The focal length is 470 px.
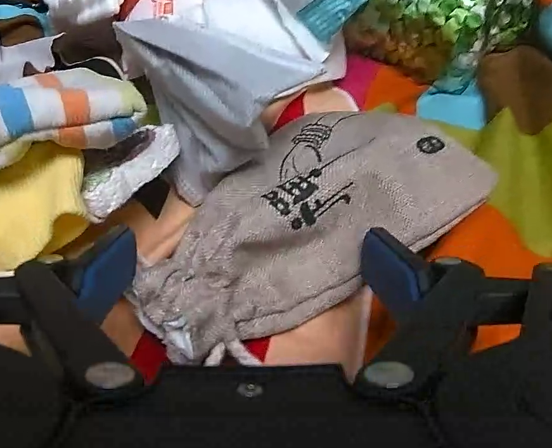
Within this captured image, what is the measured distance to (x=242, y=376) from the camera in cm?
6.4

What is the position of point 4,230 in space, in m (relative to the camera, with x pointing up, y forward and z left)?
(-0.005, 0.160, 0.103)

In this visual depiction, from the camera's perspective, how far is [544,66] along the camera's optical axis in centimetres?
27.8

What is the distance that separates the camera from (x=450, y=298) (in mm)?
85

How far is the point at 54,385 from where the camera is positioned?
5.6 cm

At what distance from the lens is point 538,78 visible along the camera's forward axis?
0.276 m

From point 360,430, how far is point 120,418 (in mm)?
30

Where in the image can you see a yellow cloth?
[22,206]

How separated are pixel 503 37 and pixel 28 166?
12.50 inches

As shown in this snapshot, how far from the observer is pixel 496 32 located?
29.6 centimetres

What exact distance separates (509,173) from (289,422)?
0.238 meters

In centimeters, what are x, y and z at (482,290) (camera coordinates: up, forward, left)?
(-1.5, 9.0, -4.2)

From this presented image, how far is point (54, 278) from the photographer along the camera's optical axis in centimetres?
9.0

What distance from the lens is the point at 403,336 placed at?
7.3cm
